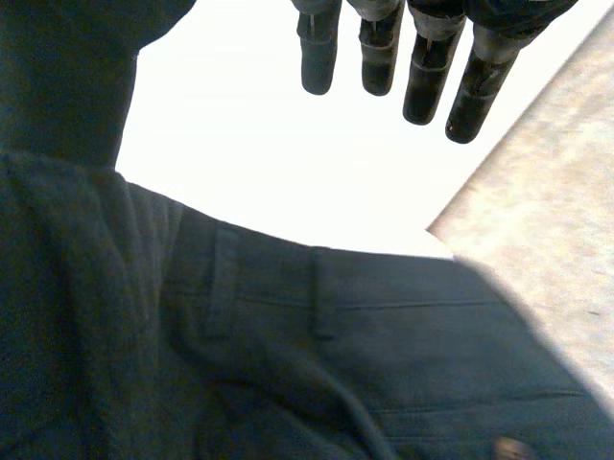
Is the spot at (461, 172) at less than 54 in from the camera? True or false?

True

From where this photo was taken, how far away is the spot at (531, 217)? (Unit: inches)

Close to 28.0 in.

Let me know the depth of the spot at (555, 139). (Unit: inches)

The spot at (555, 139) sits about 28.1 in away.

How far is the spot at (442, 178) from me, looking through this camera? (Unit: inches)

About 32.2 in.

What is the true 3D distance from the spot at (531, 217) to the spot at (361, 201)? (Unit: inches)

Looks like 12.8 in.

What's the camera depth reading for the spot at (511, 134)? (Unit: inches)

Around 31.2 in.

How far would I have to move to get from the spot at (555, 139) to the spot at (387, 230) in a straight line? (Unit: inches)

roughly 14.3 in

Let me know the depth of the spot at (361, 201). (Unit: inches)

About 30.9 in.

